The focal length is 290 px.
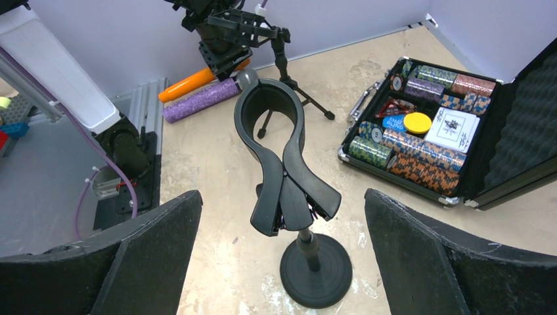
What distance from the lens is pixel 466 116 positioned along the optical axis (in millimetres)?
521

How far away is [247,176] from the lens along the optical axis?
1.839 ft

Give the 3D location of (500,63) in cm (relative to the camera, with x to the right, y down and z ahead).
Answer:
(44.6, -20.0, 57.9)

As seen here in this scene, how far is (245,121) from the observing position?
7.38 inches

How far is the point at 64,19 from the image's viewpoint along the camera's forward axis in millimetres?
603

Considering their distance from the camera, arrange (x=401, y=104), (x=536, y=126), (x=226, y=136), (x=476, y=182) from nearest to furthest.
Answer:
(x=536, y=126) < (x=476, y=182) < (x=401, y=104) < (x=226, y=136)

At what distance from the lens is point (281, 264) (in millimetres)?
450

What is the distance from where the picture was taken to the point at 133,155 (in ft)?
1.77

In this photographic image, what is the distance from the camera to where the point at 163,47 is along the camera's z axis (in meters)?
0.70

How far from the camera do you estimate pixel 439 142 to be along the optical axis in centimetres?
50.2

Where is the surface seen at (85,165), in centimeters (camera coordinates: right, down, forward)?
(-44.8, 0.8, 63.9)

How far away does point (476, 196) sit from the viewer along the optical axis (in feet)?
1.30

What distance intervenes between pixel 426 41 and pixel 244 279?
27.07 inches

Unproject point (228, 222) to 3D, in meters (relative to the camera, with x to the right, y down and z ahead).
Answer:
(-0.098, 0.109, 0.511)

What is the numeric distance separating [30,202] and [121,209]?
231 millimetres

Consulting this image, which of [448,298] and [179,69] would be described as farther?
[179,69]

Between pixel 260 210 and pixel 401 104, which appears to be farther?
pixel 401 104

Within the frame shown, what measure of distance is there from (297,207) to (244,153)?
0.44m

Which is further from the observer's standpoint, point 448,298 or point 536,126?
point 536,126

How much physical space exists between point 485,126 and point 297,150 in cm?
47.7

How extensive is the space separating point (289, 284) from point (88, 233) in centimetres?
39.7

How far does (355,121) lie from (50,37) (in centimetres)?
51.0

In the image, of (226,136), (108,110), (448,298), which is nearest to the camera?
(448,298)
